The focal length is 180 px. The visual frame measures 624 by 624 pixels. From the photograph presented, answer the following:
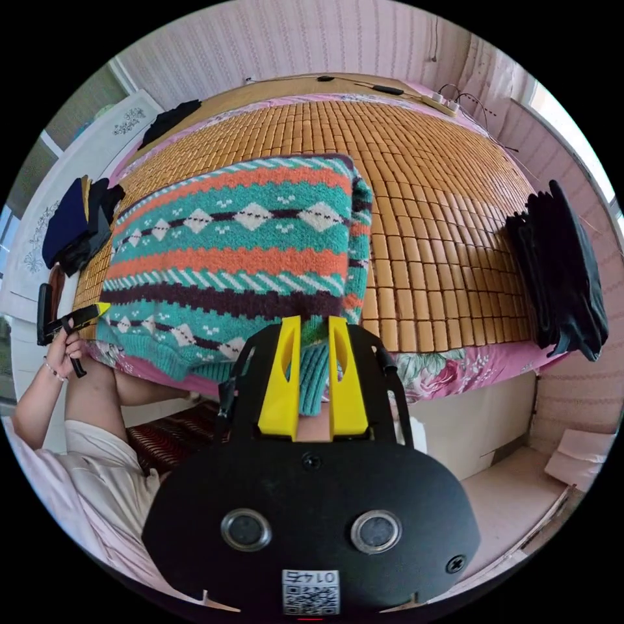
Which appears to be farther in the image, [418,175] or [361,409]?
[418,175]

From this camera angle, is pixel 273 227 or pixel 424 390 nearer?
pixel 273 227

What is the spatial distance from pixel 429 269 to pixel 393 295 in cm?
7.2

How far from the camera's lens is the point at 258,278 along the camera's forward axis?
13.7 centimetres

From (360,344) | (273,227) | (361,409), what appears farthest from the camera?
(273,227)

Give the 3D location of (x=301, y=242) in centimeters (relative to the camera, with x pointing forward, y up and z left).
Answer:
(13.2, 5.8, 1.0)

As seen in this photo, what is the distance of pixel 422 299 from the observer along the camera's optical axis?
21.3cm

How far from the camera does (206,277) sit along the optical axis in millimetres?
142

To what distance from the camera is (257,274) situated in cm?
13.7

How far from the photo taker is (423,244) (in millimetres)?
226

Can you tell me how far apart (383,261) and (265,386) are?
0.21m

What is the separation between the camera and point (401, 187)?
0.25 m

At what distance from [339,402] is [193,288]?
154 mm

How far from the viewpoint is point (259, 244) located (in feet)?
0.45

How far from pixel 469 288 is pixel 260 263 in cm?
28.3

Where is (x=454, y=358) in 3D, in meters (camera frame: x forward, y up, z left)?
(0.200, -0.055, -0.189)

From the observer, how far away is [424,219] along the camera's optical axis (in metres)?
0.23

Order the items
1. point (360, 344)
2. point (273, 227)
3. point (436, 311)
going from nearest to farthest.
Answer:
point (360, 344)
point (273, 227)
point (436, 311)

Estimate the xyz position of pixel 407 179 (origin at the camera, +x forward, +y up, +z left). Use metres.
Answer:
(0.253, 0.256, -0.172)

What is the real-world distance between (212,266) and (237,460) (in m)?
0.15

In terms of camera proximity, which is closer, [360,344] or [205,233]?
[360,344]

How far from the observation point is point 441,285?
0.21 meters

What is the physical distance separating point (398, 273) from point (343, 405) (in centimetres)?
20.5
